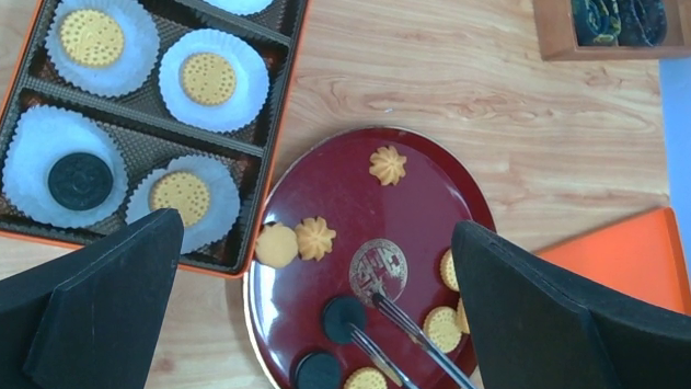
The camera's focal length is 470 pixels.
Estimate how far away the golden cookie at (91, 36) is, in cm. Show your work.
Actual span ~ 4.5 cm
Edges: (91, 10), (91, 66)
Span in the image = 66 - 10 = 56 px
Depth = focal length * actual span / span in the image = 470 * 4.5 / 56 = 37.8 cm
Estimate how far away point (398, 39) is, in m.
0.532
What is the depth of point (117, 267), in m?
0.103
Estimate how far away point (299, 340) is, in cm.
44.3
